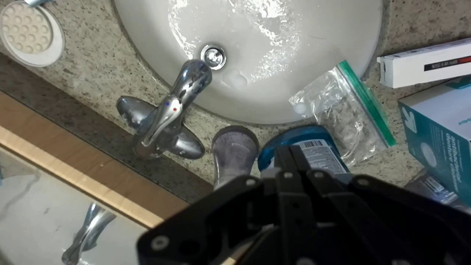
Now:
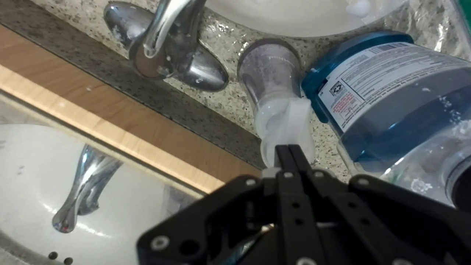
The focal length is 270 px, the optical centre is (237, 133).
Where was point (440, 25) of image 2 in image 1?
[356, 123]
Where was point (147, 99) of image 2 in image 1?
[142, 169]
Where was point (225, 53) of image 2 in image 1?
[202, 133]
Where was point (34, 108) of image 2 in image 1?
[66, 181]
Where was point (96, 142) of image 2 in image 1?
[104, 205]
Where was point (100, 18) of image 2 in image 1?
[113, 106]
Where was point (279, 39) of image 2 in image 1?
[242, 126]
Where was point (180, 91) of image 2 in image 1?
[168, 157]
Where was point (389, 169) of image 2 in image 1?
hidden
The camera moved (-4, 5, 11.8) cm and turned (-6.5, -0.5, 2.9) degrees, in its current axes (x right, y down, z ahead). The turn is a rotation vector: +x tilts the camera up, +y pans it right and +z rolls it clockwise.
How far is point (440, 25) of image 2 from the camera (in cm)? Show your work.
In image 1: (356, 123)
Lens distortion: small
Corrected for the turn = (356, 123) rotated by (6.5, 0.5, -2.9) degrees = (359, 86)
Shift in x = 359 - 440 = -81 px
Pixels from centre = 359 - 237 = 122 px
Depth = (focal length * move right - pixels from centre * move ahead) / shift = (270 * (-4) - 122 * 11.8) / (-81) = (-1080 - 1439.6) / (-81) = -2519.6 / (-81) = 31.1 cm
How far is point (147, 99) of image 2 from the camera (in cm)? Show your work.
In image 1: (142, 169)
Lens distortion: small
Corrected for the turn = (142, 169) rotated by (6.5, 0.5, -2.9) degrees = (147, 143)
Shift in y = 143 - 99 = 44 px
Pixels from centre = 143 - 133 = 10 px
Depth = (focal length * move down - pixels from centre * move ahead) / shift = (270 * 5 - 10 * 11.8) / 44 = (1350 - 118) / 44 = 1232 / 44 = 28.0 cm
